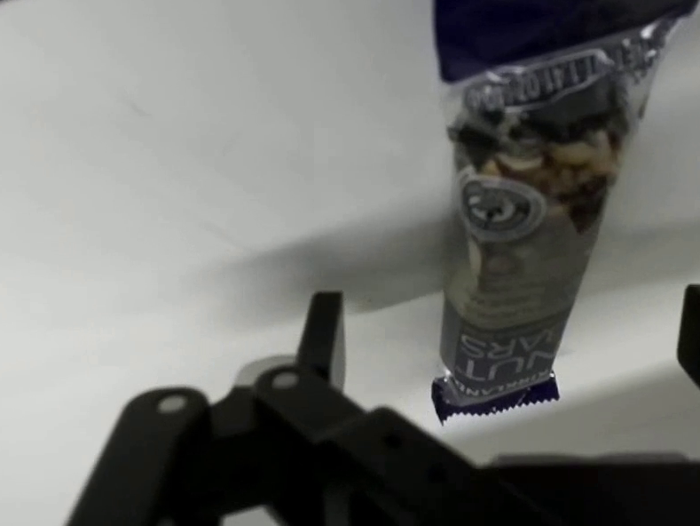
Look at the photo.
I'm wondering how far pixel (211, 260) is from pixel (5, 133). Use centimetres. About 5 cm apart.
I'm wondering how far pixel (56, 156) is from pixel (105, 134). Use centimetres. About 1 cm apart.
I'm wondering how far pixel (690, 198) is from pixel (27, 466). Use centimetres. About 22 cm apart.
